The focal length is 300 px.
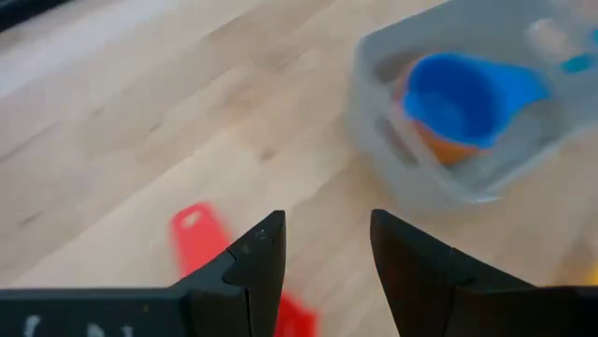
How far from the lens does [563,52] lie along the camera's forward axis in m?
0.260

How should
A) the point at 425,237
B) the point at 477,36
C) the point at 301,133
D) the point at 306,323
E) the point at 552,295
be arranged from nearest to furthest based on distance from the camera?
the point at 552,295, the point at 425,237, the point at 306,323, the point at 301,133, the point at 477,36

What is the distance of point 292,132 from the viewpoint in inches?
10.57

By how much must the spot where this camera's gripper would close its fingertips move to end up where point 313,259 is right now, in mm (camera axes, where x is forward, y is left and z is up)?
(123, 1, -48)

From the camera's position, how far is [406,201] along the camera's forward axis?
9.59 inches

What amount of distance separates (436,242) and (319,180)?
0.594 ft

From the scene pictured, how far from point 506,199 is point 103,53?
15.32 inches

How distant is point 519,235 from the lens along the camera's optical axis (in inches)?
10.16

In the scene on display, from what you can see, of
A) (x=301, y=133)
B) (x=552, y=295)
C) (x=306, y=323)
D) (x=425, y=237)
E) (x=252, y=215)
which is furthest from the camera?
(x=301, y=133)

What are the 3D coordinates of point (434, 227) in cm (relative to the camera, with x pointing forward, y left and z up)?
(25.2, -11.2, -4.7)

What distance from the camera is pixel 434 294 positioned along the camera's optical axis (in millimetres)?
65

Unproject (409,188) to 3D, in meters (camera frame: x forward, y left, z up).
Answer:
(0.229, -0.082, -0.013)

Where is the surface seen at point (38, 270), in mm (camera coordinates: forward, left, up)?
(208, 183, -68)

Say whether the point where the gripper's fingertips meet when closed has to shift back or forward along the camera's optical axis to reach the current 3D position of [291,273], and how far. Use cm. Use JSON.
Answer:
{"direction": "forward", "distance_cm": 11.7}

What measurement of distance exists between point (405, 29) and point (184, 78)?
194 mm

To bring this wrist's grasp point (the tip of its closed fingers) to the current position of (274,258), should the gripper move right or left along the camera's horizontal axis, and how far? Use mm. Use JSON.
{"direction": "left", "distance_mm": 17}

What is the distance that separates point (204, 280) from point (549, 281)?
30.1cm

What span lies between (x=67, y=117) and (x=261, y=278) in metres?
0.269

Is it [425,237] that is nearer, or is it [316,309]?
[425,237]

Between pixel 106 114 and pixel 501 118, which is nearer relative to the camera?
pixel 501 118

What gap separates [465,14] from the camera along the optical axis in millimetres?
272

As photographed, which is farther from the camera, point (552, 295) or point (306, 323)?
point (306, 323)

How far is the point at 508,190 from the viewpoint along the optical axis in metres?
0.272

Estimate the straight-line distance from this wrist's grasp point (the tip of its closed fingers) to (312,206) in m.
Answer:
0.138

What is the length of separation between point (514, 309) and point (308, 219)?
0.202 m

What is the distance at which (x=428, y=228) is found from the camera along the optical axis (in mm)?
251

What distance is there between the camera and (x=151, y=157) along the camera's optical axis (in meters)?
0.246
